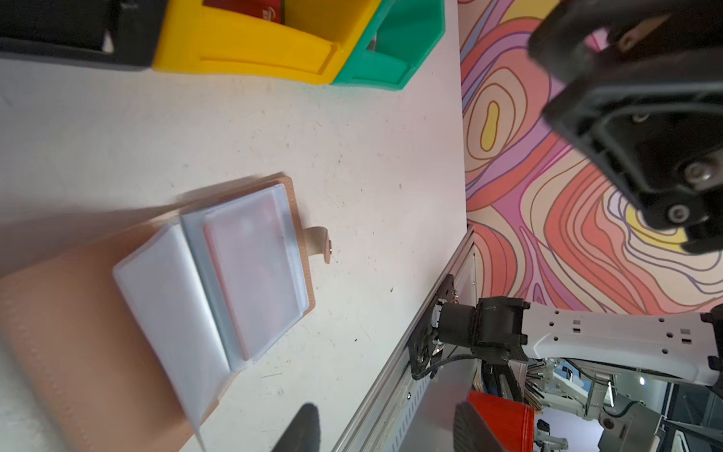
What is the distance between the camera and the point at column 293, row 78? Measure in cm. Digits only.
20.6
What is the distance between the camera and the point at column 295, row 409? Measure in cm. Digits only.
26.2
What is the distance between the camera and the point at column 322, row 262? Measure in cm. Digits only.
28.5
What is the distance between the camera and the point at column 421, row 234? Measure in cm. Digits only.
47.8
